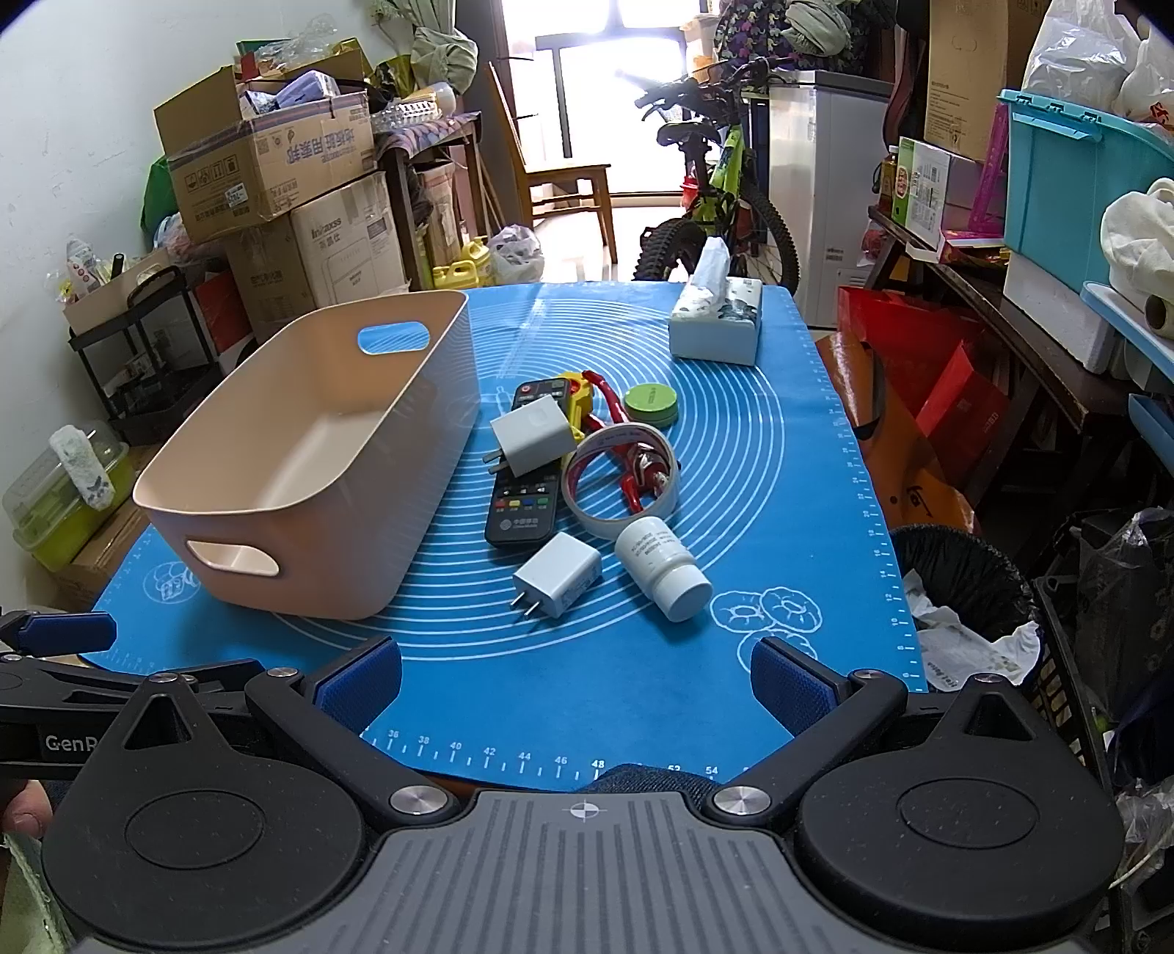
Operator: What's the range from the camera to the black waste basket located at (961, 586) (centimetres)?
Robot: 59.4 cm
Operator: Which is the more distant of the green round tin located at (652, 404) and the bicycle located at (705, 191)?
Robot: the bicycle
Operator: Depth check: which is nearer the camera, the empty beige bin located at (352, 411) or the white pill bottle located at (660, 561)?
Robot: the white pill bottle
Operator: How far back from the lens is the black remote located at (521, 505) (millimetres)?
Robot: 383 mm
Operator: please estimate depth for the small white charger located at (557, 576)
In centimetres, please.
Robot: 33.5 cm
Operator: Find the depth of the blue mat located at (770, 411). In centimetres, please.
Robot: 48.0 cm
